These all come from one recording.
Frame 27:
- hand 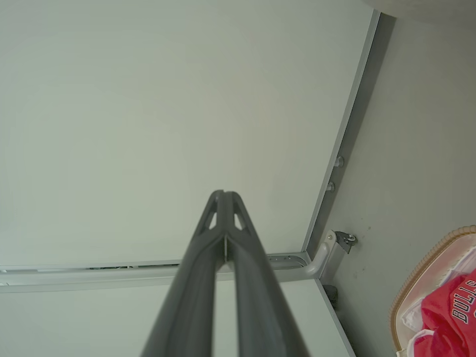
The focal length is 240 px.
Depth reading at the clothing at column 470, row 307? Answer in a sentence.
The distance from the camera to the clothing at column 470, row 307 is 13.0 in.
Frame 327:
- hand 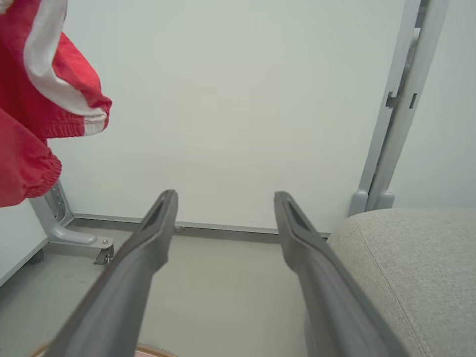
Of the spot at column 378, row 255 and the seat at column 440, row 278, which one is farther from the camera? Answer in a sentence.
As for the seat at column 440, row 278 and the spot at column 378, row 255, the farther away is the spot at column 378, row 255.
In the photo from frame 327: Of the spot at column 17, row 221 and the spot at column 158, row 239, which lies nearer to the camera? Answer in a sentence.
Of the spot at column 17, row 221 and the spot at column 158, row 239, the camera is closer to the spot at column 158, row 239.
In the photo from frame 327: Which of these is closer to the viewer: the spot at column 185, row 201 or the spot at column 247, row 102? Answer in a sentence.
Checking the spot at column 185, row 201 against the spot at column 247, row 102, the one with less depth is the spot at column 247, row 102.
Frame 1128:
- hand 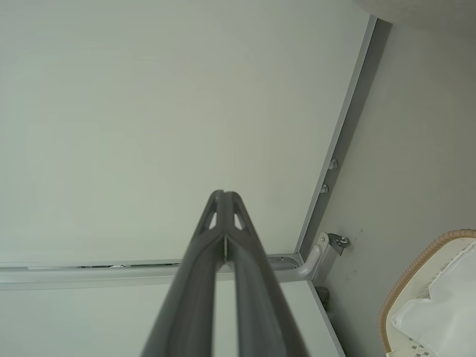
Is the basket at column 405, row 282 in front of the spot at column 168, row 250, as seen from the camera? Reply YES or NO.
YES
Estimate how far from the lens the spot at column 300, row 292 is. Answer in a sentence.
The spot at column 300, row 292 is at a depth of 32.7 in.
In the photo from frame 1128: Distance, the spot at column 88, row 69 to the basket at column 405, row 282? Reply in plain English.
Straight-line distance, the spot at column 88, row 69 to the basket at column 405, row 282: 29.9 in.
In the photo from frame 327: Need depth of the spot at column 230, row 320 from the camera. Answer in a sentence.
The distance from the camera to the spot at column 230, row 320 is 23.4 in.
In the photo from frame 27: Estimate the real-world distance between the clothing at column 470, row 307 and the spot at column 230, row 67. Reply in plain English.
Straight-line distance, the clothing at column 470, row 307 to the spot at column 230, row 67: 23.9 in.
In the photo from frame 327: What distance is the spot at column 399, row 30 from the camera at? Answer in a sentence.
The depth of the spot at column 399, row 30 is 21.0 in.
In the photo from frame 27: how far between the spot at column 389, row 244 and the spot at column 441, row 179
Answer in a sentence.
The distance separating the spot at column 389, row 244 and the spot at column 441, row 179 is roughly 8.5 in.
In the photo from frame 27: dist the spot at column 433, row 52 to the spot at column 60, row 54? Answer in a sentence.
A straight line from the spot at column 433, row 52 to the spot at column 60, row 54 would be 31.5 in long.
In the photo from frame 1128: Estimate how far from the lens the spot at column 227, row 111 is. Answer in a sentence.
The distance between the camera and the spot at column 227, row 111 comes out to 25.5 in.
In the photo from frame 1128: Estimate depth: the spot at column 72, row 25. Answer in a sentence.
The distance between the camera and the spot at column 72, row 25 comes out to 18.8 in.
